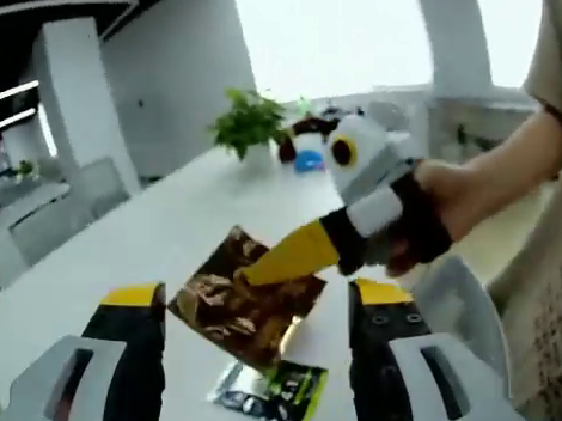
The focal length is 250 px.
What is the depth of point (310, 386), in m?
0.27
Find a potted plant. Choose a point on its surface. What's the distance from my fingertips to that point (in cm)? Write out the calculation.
Where the fingertips would meet: at (243, 273), depth ~ 12.4 cm
Potted plant: at (251, 123), depth ~ 106.2 cm
Ahead = object depth - fingertip depth = 106.2 - 12.4 = 93.8 cm
Right of the fingertips ~ 1.6 cm
Down from the fingertips ~ -26.9 cm
Total distance = sqrt(ahead**2 + right**2 + down**2) = sqrt(93.8**2 + 1.6**2 + (-26.9)**2) = 97.6 cm
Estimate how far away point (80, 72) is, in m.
2.11
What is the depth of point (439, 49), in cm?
149.0
